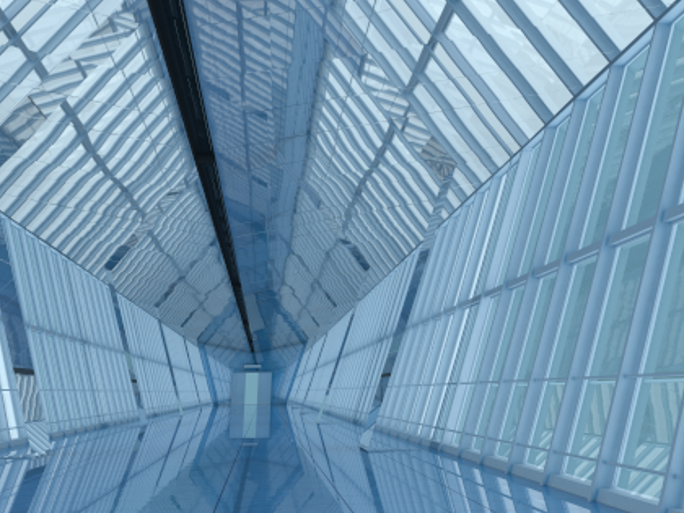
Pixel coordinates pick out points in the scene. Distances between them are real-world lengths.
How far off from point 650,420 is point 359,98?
38.9 feet

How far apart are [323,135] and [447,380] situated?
20.0ft

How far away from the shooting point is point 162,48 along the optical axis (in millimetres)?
11744

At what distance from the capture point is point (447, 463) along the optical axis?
17787 millimetres

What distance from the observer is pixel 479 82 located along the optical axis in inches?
612

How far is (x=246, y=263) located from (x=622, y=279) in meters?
9.45

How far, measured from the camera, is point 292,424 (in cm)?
4052

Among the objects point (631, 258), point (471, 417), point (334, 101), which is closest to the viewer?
point (334, 101)

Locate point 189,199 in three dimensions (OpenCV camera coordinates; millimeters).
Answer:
(-2278, -906, 21627)

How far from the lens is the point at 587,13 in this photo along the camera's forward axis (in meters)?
13.0

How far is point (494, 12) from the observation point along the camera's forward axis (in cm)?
1223

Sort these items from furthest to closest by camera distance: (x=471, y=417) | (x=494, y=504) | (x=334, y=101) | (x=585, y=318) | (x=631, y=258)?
1. (x=631, y=258)
2. (x=471, y=417)
3. (x=334, y=101)
4. (x=585, y=318)
5. (x=494, y=504)

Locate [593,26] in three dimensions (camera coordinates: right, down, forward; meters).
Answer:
(2.51, -2.25, 13.65)

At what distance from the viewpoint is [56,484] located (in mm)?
15029

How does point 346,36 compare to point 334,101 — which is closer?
point 346,36

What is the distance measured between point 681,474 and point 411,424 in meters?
12.5

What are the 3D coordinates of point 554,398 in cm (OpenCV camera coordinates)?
(399, 257, 2679)

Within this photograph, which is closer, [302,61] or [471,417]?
[302,61]

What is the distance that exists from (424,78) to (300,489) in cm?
426

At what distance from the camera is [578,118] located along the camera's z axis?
17889 mm

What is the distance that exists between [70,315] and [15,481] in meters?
23.8

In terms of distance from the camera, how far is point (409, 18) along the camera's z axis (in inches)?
469

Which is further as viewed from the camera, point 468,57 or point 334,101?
point 334,101
